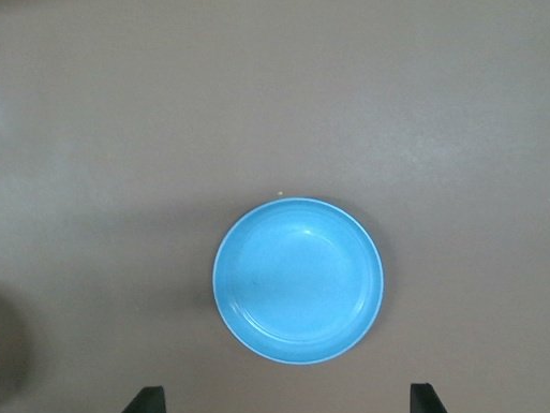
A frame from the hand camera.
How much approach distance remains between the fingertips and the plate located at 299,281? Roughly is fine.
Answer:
About 34 centimetres
